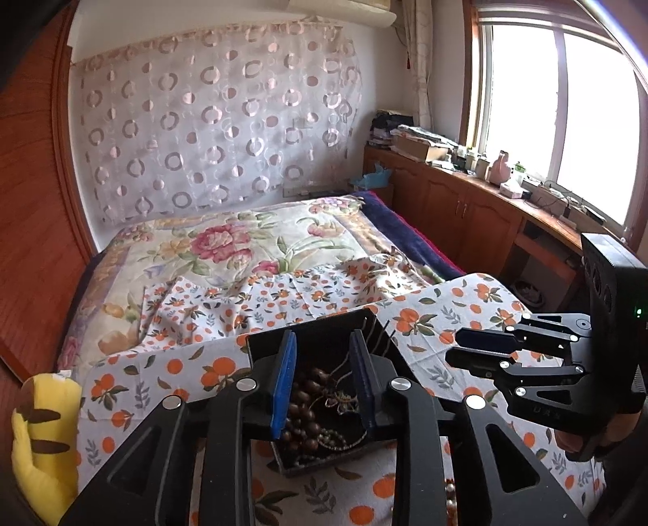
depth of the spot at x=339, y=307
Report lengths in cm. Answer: 68.9
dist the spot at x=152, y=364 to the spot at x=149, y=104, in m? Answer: 1.909
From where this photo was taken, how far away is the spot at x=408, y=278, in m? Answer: 0.777
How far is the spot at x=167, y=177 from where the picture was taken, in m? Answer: 1.519
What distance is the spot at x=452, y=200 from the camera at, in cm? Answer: 136.1
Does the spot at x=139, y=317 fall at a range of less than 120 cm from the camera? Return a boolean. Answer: true
